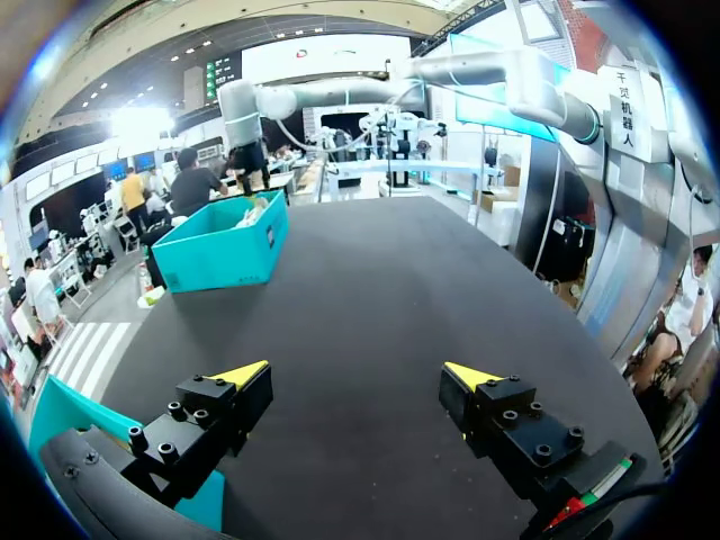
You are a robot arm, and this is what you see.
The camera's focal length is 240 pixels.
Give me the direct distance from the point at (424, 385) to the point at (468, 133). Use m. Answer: ~4.536 m
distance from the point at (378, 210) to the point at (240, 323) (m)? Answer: Close to 0.692 m.
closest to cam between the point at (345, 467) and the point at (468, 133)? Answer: I'd say the point at (345, 467).
